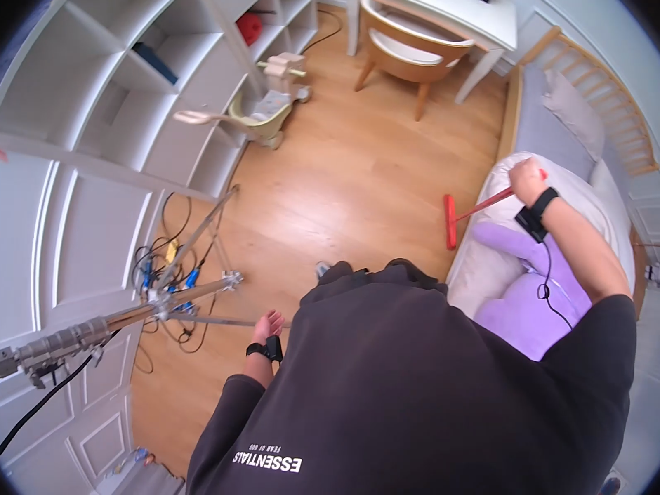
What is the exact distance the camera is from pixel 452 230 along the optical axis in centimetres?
130.6

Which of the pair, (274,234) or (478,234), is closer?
(478,234)

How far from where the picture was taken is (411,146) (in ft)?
4.994

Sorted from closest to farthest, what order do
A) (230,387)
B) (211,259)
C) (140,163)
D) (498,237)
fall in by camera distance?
(230,387) < (140,163) < (498,237) < (211,259)

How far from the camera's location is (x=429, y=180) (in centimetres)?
149.4

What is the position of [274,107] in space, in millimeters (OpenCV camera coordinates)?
(-310, -793, 1264)

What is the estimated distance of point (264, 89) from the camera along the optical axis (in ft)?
4.247

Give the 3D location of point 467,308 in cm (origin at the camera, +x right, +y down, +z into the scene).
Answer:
(67.2, 29.0, 108.3)

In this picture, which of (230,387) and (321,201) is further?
(321,201)

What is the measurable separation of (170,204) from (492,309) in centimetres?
199.9

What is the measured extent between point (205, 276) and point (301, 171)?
88.5 cm

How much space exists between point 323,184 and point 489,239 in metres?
0.992

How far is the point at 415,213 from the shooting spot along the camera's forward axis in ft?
4.868

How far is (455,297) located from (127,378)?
2.569 m

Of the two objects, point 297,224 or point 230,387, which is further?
point 297,224

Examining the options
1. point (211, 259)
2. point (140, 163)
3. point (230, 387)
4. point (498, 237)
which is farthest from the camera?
point (211, 259)

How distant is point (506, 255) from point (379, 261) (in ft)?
2.338

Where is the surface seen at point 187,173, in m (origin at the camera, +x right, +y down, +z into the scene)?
(-0.689, -0.368, 1.059)

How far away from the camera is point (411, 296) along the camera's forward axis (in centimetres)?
40.4

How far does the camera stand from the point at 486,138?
1.327m

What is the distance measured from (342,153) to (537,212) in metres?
1.333

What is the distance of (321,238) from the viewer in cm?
147.5

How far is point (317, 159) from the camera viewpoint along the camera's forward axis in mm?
1503
